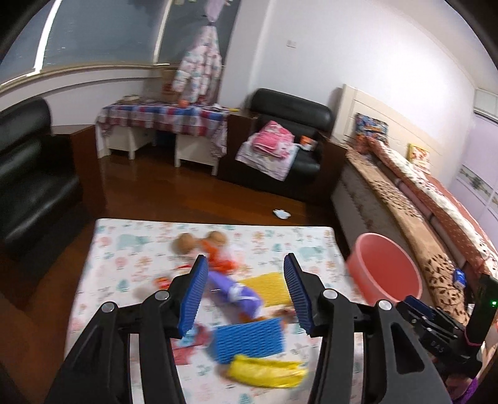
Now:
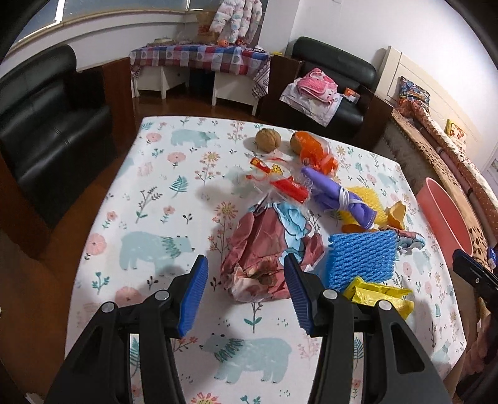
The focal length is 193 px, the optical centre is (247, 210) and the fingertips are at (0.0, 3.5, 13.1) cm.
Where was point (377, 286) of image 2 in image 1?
[261, 360]
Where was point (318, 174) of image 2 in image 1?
[215, 277]
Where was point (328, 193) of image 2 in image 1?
[222, 291]
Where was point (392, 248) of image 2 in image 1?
[277, 332]
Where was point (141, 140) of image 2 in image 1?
[96, 244]
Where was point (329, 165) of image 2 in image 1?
[226, 267]
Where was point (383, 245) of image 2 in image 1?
[267, 331]
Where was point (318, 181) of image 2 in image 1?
[215, 283]
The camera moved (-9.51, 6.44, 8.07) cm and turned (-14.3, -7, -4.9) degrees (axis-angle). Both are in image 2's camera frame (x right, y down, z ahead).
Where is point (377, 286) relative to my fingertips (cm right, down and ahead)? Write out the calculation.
In image 1: (261, 360)
Lens distortion: too large to triangulate
Depth ≈ 13.6 cm
Right of the camera ≈ 11.9 cm
Down from the camera ≈ 6.9 cm
From the fingertips = (right, down, depth) − fingertips = (11.9, 6.9, 13.6) − (0.0, 3.5, 13.1) = (11.9, 3.4, 0.5) cm
Is that point where the fingertips would close? no
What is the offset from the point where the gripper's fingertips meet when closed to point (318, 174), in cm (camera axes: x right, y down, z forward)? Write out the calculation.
In image 1: (215, 277)
Lens distortion: too large to triangulate
Depth ≈ 20.0 cm
Right of the camera ≈ 7.9 cm
Down from the camera ≈ -4.0 cm
From the fingertips = (right, down, depth) − fingertips = (7.9, -4.0, 20.0) − (0.0, 3.5, 13.1) = (7.9, -7.5, 6.9) cm
Is that point where the fingertips would close? no
